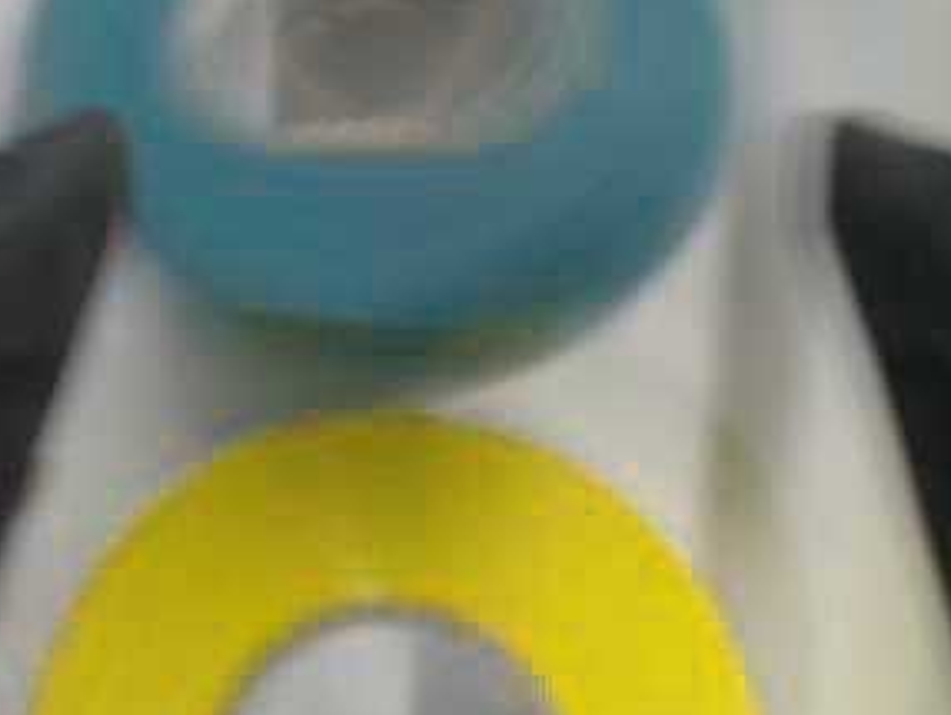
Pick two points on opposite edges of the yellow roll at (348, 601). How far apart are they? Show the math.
True span ≈ 6.3 cm
Edges: (72, 600), (714, 604)
Span in pixels = √((714 − 72)² + (604 − 600)²) = 642 px
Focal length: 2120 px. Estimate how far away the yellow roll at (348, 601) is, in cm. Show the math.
Distance = focal length × true span ÷ span in pixels = 2120 × 6.3 ÷ 642 = 20.8 cm
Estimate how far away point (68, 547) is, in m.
0.230
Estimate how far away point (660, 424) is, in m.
0.226
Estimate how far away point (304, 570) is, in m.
0.207
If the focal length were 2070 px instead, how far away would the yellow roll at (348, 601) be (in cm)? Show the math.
Distance = focal length × true span ÷ span in pixels = 2070 × 6.3 ÷ 642 = 20.3 cm
